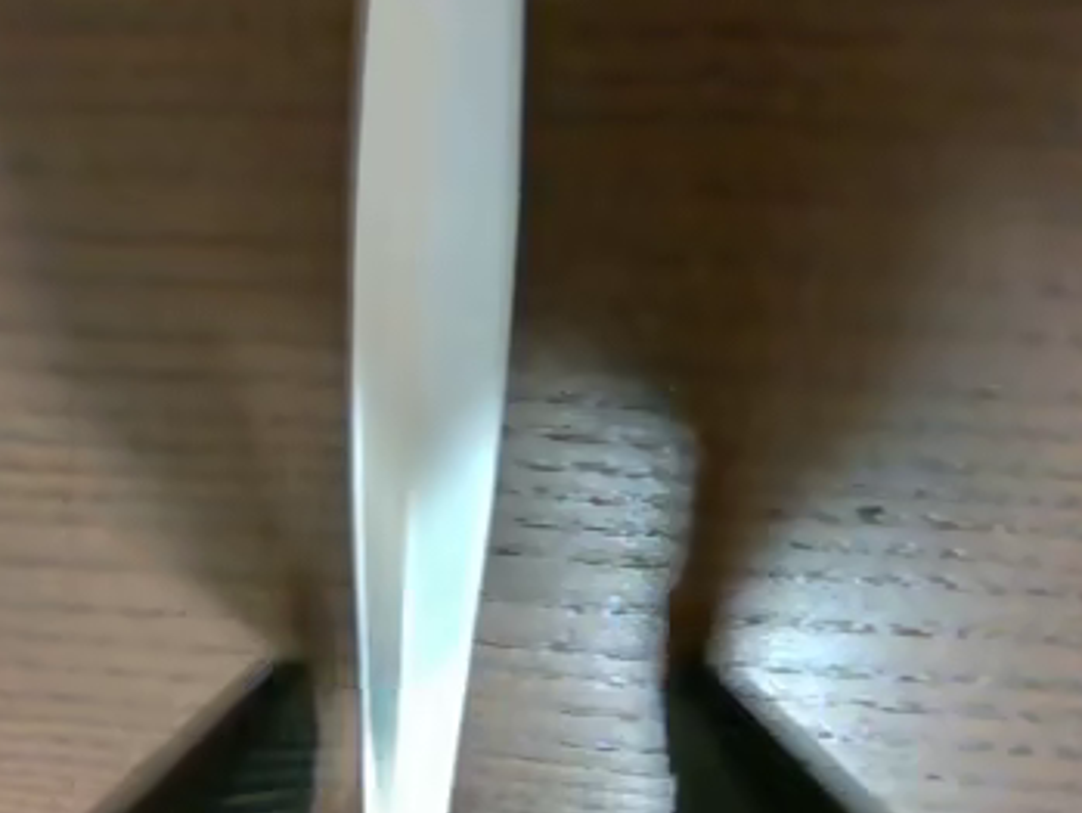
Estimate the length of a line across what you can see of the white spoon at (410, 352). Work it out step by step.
True size ~ 1.1 cm
Edge pixels: (353, 350), (507, 356)
Size in pixels = sqrt((507 - 353)**2 + (356 - 350)**2) = 154 px
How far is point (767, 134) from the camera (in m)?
0.066
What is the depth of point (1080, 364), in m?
0.073
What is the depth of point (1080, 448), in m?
0.077
